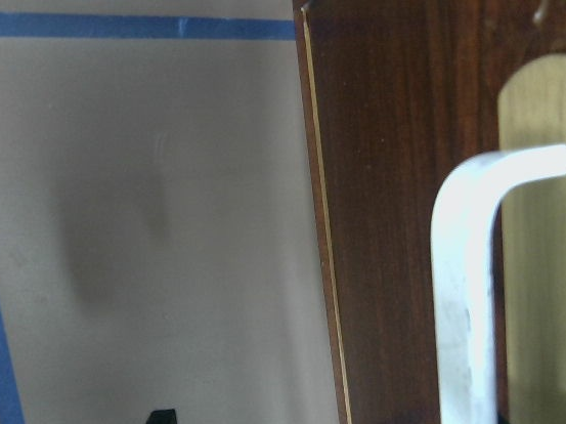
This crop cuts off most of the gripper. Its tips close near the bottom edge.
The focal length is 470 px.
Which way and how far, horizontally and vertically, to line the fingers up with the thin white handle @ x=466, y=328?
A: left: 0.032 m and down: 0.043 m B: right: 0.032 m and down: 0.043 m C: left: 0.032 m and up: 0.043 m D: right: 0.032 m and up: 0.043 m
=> D: right: 0.032 m and up: 0.043 m
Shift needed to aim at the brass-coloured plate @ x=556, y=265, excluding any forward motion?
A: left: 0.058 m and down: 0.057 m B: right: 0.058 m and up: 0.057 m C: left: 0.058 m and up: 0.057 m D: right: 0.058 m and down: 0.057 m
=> B: right: 0.058 m and up: 0.057 m
